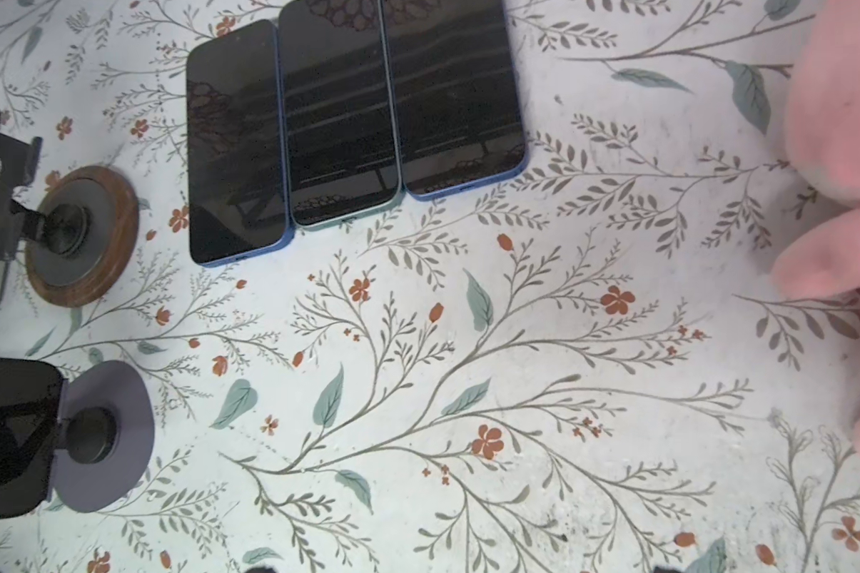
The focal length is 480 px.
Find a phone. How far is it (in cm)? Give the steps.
Position in the image: (238, 209)
Edge pixels: (224, 35), (243, 257)
Span in the image = √((243 - 224)² + (257 - 35)²) = 223 px
True span ≈ 14.8 cm
Distance from the camera = focal length × true span / span in the image = 480 × 14.8 / 223 = 31.9 cm
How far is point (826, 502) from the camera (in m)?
0.196
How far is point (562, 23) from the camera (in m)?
0.268
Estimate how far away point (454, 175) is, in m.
0.260
